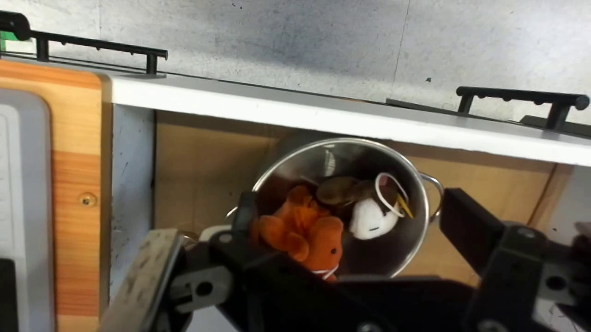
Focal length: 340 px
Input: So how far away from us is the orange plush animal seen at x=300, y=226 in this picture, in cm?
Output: 23.8 cm.
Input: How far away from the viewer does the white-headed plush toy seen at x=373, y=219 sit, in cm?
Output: 23.7 cm.
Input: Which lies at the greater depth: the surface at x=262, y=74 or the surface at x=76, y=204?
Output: The surface at x=262, y=74.
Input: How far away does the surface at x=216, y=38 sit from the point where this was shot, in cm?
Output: 68.4 cm.
